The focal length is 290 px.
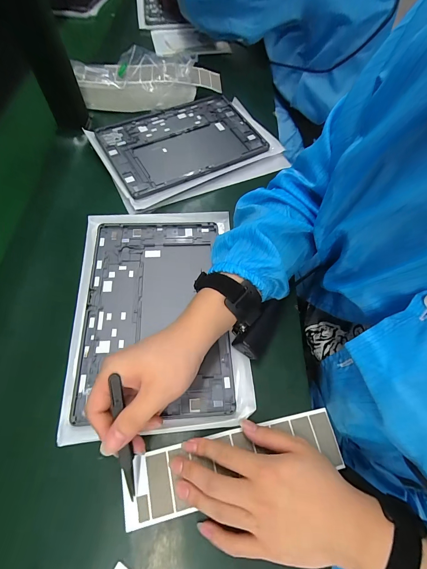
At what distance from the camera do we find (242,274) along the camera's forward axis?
0.980 ft

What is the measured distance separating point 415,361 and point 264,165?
0.391m

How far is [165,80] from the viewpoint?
0.527m

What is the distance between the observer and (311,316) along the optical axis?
36.8 centimetres

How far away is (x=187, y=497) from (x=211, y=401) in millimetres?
85

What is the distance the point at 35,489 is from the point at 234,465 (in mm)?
189

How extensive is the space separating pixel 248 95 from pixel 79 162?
0.484m

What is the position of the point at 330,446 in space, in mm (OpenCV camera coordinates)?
(123, 169, 302)

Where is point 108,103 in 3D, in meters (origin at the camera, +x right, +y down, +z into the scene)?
(-0.195, -0.335, 0.537)

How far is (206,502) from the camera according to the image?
0.835 ft

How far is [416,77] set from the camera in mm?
174

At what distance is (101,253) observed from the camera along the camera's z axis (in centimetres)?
39.0

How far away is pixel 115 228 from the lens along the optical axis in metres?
0.409

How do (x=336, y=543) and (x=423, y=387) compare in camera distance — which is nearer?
(x=423, y=387)

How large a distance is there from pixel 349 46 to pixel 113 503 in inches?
33.80

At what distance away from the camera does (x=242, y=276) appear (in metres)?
0.298

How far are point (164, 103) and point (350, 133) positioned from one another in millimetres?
401

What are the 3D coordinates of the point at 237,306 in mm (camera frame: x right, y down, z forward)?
(24, 22, 291)

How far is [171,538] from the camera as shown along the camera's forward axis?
256 millimetres

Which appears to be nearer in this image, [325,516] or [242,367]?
[325,516]

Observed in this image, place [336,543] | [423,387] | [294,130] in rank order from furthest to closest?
[294,130] → [336,543] → [423,387]

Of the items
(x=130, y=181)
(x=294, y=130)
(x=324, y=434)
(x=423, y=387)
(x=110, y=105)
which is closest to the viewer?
(x=423, y=387)
